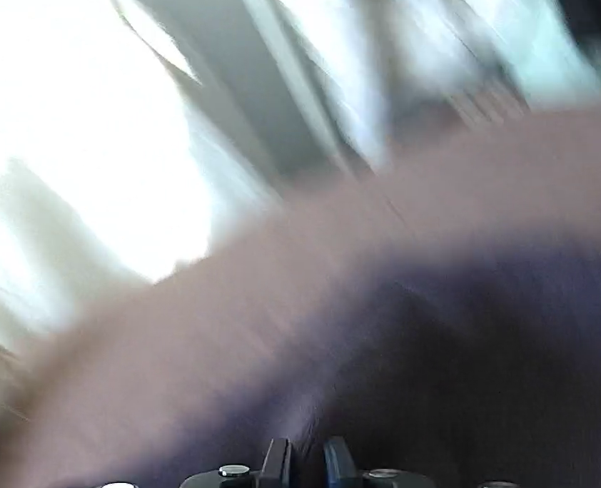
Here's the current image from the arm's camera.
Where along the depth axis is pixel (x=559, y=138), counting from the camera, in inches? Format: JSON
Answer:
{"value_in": 19.5}
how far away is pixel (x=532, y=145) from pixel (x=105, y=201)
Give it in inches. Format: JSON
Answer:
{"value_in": 26.9}
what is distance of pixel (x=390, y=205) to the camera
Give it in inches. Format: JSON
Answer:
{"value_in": 20.8}
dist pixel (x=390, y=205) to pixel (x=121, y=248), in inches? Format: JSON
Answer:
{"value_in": 21.6}
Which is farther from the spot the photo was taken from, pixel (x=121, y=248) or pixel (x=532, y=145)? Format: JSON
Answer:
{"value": "pixel (x=121, y=248)"}
